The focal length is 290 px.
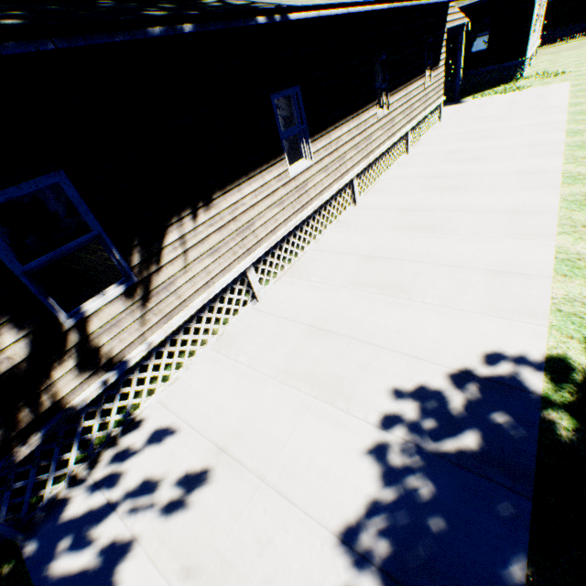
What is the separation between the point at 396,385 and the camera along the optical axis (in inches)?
163

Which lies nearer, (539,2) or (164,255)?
(164,255)

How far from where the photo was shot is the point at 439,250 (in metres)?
6.41

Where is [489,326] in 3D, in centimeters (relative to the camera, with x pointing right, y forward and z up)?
(304, 454, -52)

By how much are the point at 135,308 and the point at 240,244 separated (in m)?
2.25

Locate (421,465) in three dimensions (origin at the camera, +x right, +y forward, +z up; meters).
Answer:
(1.45, 3.29, -1.94)

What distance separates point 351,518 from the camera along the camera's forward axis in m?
3.07

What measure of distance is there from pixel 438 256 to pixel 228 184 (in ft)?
14.8

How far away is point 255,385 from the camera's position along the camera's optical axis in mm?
4734

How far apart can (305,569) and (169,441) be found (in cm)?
248

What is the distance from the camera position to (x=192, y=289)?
509cm

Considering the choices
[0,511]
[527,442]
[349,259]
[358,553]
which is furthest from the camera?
[349,259]

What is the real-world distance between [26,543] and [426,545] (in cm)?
476

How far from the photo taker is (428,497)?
3051 millimetres

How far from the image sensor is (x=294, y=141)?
9242mm

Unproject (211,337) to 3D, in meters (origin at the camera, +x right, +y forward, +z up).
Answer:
(-1.59, 5.75, -0.87)

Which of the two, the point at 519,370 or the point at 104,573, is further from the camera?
the point at 519,370

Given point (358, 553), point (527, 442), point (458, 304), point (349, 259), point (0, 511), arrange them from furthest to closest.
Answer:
point (349, 259)
point (458, 304)
point (0, 511)
point (527, 442)
point (358, 553)

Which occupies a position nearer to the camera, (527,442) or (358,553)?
(358,553)

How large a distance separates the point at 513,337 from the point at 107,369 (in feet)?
19.3

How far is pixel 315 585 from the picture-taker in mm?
2740

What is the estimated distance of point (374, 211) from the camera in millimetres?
8727

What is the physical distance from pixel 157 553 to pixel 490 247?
7.33 meters
